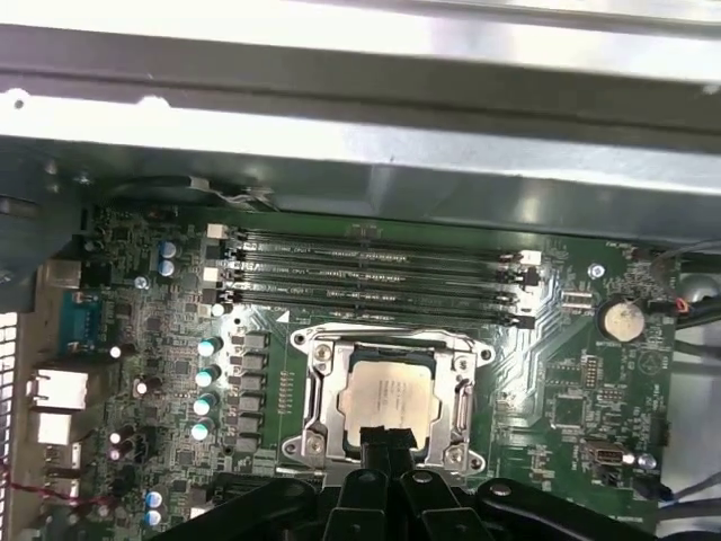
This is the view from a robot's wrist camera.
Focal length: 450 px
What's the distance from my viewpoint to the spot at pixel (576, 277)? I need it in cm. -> Around 22.8 cm.
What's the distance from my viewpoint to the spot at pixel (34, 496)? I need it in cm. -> Around 20.7 cm.
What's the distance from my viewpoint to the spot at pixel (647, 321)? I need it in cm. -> Around 22.8 cm.
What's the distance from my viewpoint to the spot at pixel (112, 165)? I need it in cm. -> Around 15.9 cm.
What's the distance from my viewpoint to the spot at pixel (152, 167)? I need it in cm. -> Around 15.9 cm.
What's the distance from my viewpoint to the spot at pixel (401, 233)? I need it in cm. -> Around 22.7 cm.
